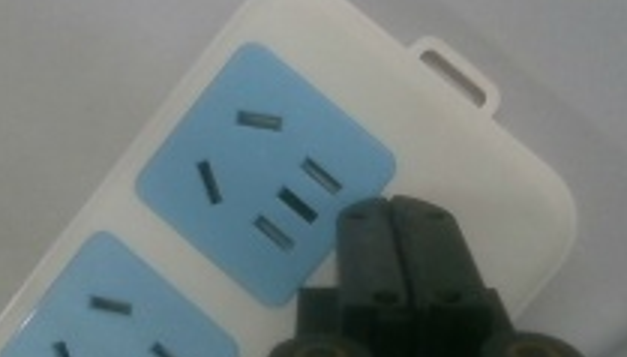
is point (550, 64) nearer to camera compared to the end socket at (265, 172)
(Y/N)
N.
